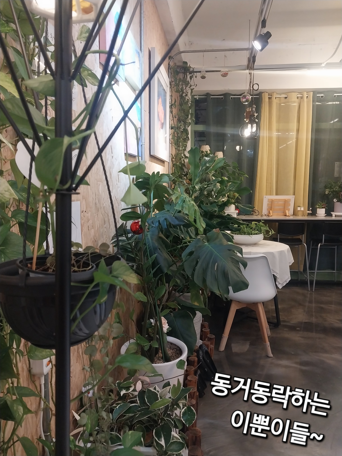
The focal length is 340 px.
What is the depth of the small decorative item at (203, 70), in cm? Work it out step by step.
Edges: (203, 52), (203, 79)
Physical span ≈ 27.1 cm
Apparent span = 79 − 52 = 27 px
Distance from the camera = focal length × physical span ÷ apparent span = 340 × 27.1 ÷ 27 = 341.3 cm
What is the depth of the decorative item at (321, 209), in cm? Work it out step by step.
Edges: (320, 201), (321, 216)
Physical span ≈ 21.6 cm
Apparent span = √((321 − 320)² + (216 − 201)²) = 15 px
Distance from the camera = focal length × physical span ÷ apparent span = 340 × 21.6 ÷ 15 = 489.6 cm
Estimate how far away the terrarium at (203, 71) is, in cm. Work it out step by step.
Edges: (203, 52), (200, 78)
Physical span ≈ 26.0 cm
Apparent span = √((203 − 200)² + (78 − 52)²) = 26 px
Distance from the camera = focal length × physical span ÷ apparent span = 340 × 26.0 ÷ 26 = 340.0 cm
